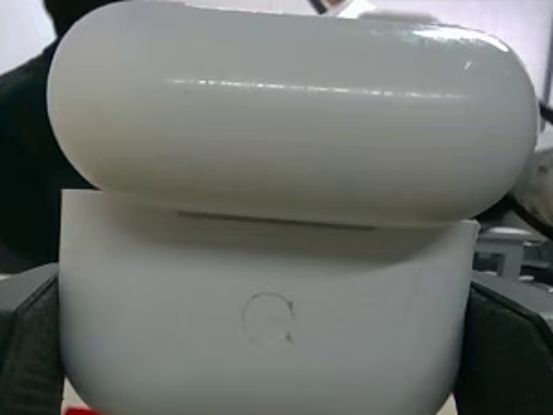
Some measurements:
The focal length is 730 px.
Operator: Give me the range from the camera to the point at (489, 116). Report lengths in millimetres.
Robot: 78mm
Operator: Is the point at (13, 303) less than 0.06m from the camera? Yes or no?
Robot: no
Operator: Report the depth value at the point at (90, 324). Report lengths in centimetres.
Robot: 8.6cm
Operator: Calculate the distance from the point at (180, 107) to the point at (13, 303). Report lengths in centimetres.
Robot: 2.9cm
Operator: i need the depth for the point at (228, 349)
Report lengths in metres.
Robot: 0.086m
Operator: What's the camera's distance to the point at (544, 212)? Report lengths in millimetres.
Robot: 364mm
